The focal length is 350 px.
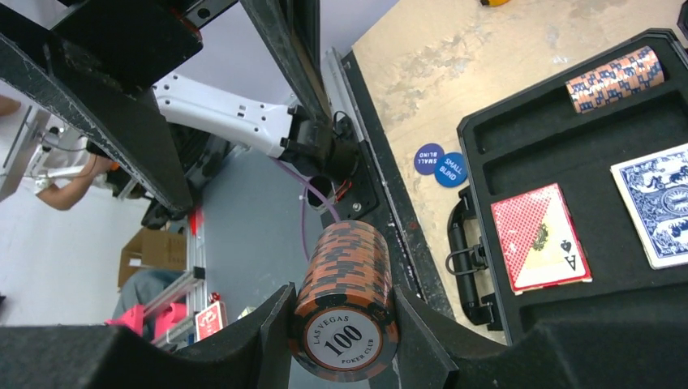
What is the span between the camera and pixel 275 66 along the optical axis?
74.3cm

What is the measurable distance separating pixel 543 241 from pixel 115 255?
2.696 meters

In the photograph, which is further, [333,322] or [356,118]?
[356,118]

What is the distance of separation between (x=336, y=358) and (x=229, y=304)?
67.1cm

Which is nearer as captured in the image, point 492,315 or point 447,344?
point 447,344

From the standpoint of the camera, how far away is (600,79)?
323mm

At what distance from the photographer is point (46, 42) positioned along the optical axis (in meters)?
0.136

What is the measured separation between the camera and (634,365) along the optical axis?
31 mm

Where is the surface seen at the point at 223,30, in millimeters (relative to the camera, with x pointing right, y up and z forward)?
(-236, 315, 652)

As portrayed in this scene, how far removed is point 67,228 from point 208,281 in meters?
2.044

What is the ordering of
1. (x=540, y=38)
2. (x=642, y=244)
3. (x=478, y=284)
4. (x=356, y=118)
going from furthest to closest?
(x=356, y=118) → (x=540, y=38) → (x=478, y=284) → (x=642, y=244)

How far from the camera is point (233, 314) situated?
0.708 metres

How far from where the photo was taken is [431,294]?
0.453 m

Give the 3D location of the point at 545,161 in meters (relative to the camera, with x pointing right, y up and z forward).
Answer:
(0.205, 0.039, 0.368)

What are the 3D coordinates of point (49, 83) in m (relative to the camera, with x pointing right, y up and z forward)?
(-0.116, 0.045, 0.134)

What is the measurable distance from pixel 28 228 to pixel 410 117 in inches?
100.46

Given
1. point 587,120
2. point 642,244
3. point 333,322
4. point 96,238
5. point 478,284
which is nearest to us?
point 333,322

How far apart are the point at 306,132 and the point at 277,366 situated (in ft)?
1.400

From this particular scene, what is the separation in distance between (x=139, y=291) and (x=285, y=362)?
0.995 metres

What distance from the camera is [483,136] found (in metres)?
0.425

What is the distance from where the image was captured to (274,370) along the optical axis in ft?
0.269

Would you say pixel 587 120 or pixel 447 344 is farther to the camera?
pixel 587 120

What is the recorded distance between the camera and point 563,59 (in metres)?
0.420
